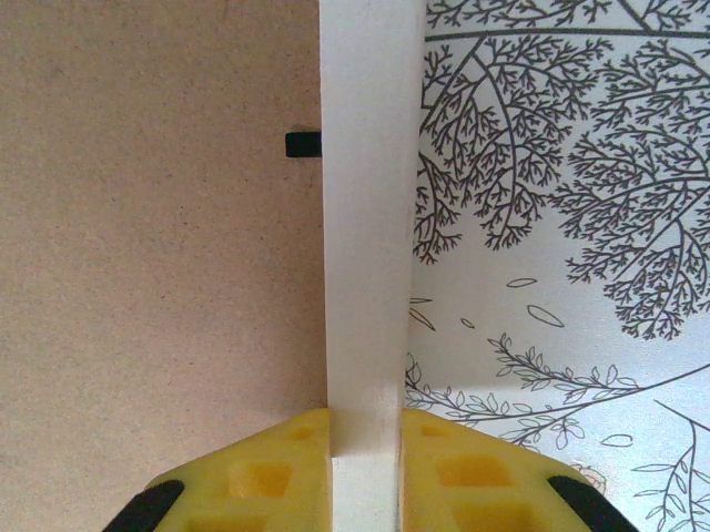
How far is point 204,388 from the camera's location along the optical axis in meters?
0.11

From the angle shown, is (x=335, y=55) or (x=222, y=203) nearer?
(x=335, y=55)

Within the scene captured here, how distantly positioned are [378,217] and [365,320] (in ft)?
0.07

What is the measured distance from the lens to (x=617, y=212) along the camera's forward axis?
8.3 cm

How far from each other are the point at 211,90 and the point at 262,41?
0.55 inches

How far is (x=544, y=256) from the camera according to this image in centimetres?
8.8

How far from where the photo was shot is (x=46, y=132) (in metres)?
0.09

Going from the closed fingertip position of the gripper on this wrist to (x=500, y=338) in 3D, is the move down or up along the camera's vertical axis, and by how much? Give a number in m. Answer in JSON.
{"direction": "up", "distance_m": 0.019}

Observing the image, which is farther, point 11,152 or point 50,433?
point 50,433

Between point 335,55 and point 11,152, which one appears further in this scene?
point 11,152

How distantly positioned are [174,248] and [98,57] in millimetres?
41

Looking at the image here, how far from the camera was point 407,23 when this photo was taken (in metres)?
0.07

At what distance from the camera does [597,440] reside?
103mm

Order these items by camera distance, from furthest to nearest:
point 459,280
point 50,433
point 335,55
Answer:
point 50,433, point 459,280, point 335,55

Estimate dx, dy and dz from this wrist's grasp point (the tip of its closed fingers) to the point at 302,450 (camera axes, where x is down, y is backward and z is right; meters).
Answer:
(-0.005, 0.021, -0.011)

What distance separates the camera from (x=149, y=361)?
0.11 m

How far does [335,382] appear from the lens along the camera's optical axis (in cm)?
8.8

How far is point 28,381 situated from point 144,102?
82 millimetres

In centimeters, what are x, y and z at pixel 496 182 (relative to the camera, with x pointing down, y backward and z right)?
(-1.6, -8.4, 2.7)

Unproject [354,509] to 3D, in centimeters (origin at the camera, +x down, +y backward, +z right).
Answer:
(5.7, -10.1, -0.1)

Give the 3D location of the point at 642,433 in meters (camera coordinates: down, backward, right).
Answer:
(0.040, -0.101, 0.067)

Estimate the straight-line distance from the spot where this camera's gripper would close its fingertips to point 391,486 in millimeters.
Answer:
17

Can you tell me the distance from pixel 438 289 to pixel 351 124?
0.04 meters

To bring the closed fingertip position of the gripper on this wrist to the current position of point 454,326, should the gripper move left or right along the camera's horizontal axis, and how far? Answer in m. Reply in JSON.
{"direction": "right", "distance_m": 0.020}

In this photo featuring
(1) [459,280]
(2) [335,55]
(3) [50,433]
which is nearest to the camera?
(2) [335,55]

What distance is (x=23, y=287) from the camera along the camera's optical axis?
4.12 inches
